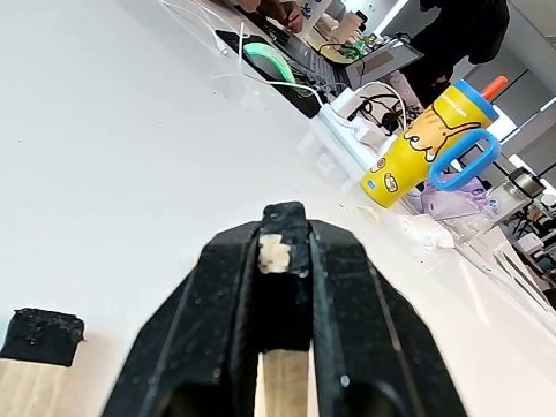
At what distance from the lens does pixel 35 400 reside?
12.4cm

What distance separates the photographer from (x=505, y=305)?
25.09 inches

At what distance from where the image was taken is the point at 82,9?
0.36m

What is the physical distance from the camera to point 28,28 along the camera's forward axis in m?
0.28

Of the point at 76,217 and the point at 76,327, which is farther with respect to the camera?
the point at 76,217

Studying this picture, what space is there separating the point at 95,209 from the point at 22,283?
2.38 inches

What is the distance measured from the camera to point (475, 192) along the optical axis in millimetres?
685

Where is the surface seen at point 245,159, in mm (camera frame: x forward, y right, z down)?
(364, -34, -51)

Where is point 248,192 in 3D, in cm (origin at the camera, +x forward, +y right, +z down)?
(32.5, -2.7, -1.4)

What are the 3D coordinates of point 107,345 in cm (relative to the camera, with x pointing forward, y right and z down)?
(15.7, -7.6, 6.1)

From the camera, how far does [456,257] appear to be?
64.7 centimetres

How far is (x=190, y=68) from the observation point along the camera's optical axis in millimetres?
440

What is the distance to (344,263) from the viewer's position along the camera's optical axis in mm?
68

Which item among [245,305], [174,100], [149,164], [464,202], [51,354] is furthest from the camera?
[464,202]

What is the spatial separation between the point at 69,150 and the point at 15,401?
150 millimetres

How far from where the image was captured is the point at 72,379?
14.0 centimetres

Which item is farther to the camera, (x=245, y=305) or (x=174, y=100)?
(x=174, y=100)

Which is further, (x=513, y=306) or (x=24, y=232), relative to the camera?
(x=513, y=306)

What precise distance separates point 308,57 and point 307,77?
0.26 meters

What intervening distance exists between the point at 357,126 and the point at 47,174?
558 mm

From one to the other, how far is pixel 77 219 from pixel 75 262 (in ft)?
0.09

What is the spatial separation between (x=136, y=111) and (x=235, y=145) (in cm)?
10.8

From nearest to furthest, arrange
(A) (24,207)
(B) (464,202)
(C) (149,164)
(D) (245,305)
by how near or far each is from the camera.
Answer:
(D) (245,305) < (A) (24,207) < (C) (149,164) < (B) (464,202)
